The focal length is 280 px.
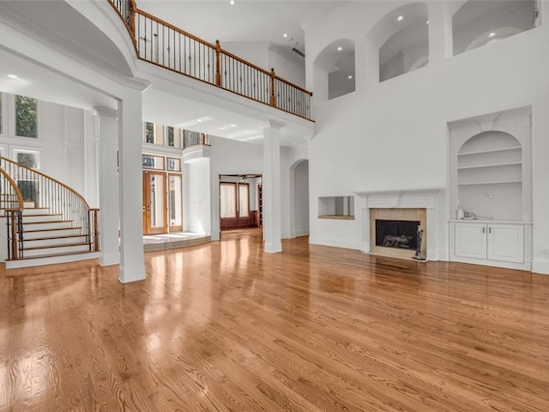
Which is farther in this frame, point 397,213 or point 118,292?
point 397,213

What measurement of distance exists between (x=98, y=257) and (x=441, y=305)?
712 centimetres

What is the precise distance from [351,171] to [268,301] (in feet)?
16.7

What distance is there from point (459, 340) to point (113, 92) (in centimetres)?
544

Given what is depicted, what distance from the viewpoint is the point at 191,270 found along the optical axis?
5263 millimetres

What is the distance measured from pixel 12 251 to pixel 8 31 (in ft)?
15.5

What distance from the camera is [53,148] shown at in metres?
8.89

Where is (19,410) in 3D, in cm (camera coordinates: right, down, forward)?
(-154, 124, 167)

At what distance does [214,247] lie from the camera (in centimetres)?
817

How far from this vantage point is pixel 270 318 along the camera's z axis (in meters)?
2.97

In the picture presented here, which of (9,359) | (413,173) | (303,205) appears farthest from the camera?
(303,205)

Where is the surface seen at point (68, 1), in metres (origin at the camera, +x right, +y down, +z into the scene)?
(-2.09, -2.07, 2.81)

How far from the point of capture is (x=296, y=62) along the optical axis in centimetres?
1061

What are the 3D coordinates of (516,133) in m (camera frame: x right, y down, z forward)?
(4.62, -1.38, 5.35)

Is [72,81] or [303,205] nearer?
[72,81]

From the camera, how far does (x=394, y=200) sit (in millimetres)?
6469

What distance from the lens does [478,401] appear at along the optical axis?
168cm

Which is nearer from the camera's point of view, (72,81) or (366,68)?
(72,81)

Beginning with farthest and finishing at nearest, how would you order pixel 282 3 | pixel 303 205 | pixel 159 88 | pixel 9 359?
pixel 303 205
pixel 282 3
pixel 159 88
pixel 9 359

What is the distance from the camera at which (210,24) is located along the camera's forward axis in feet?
27.4

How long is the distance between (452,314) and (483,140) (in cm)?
457

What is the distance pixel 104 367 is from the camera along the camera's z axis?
2.11m

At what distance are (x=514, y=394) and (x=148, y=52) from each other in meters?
10.3
